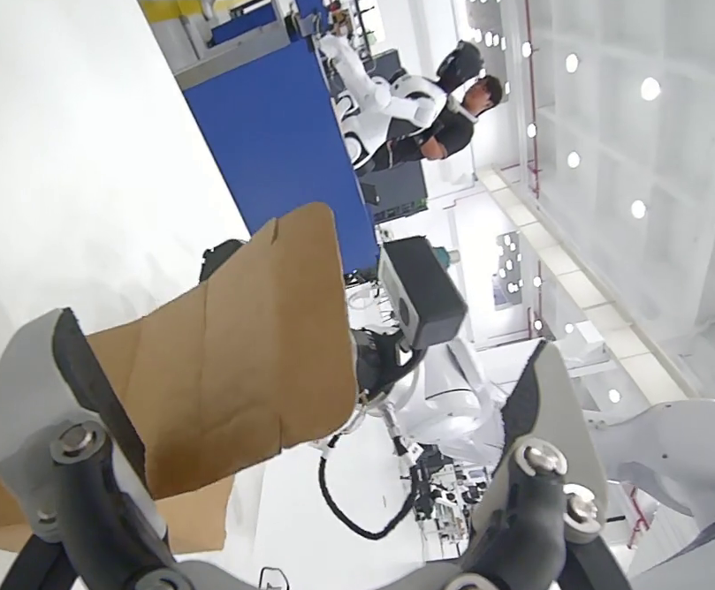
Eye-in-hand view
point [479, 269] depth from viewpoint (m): 6.077
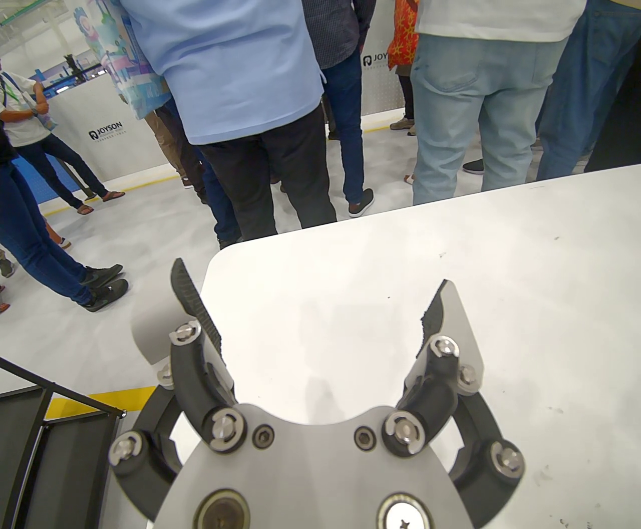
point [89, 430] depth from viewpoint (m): 0.843
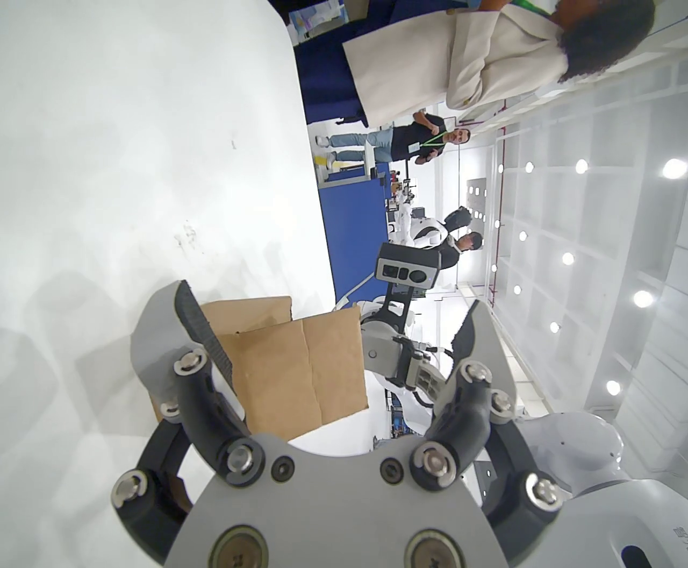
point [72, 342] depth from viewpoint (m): 0.129
